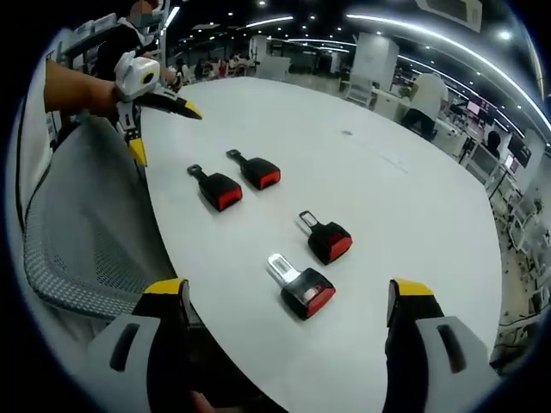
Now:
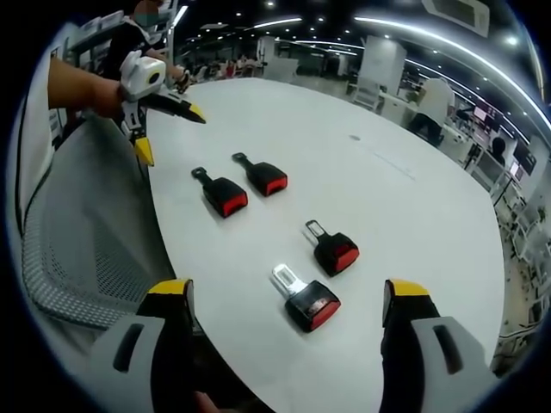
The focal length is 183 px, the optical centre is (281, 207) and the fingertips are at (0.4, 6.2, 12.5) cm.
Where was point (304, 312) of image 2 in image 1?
[300, 299]
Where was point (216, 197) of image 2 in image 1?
[212, 192]
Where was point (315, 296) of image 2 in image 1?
[310, 283]
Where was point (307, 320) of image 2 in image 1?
[303, 307]
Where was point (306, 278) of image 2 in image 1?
[301, 266]
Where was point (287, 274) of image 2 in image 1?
[283, 263]
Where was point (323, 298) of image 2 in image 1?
[318, 285]
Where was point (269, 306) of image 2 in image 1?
[266, 295]
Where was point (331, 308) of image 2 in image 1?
[327, 294]
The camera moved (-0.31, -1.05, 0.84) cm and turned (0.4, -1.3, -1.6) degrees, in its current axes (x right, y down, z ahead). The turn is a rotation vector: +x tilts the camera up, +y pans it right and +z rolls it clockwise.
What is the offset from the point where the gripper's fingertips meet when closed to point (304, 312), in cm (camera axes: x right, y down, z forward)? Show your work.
In image 1: (300, 299)
Lens distortion: too large to triangulate
Depth by eye ≈ 17.1 cm
Right of the camera ≈ 2.5 cm
Down from the camera ≈ 11.3 cm
Offset = (right, down, depth) − fingertips = (2.5, 11.3, 17.1) − (0.4, 6.2, 12.5) = (2.1, 5.1, 4.6) cm
If I closed now, would that point be between the fingertips? no
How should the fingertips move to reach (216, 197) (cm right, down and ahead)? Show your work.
In image 1: (212, 192)
Lens distortion: small
With the camera's turn undone = (212, 192) rotated by (-0.4, 1.3, 1.6) degrees = (217, 192)
Parallax in y = 192 − 197 = -5 px, too small to triangulate
Depth by eye ≈ 27.4 cm
Right of the camera ≈ -10.1 cm
Down from the camera ≈ -1.5 cm
Offset = (right, down, depth) − fingertips = (-10.1, -1.5, 27.4) − (0.4, 6.2, 12.5) = (-10.5, -7.7, 14.9) cm
If I closed now, would that point be between the fingertips? no
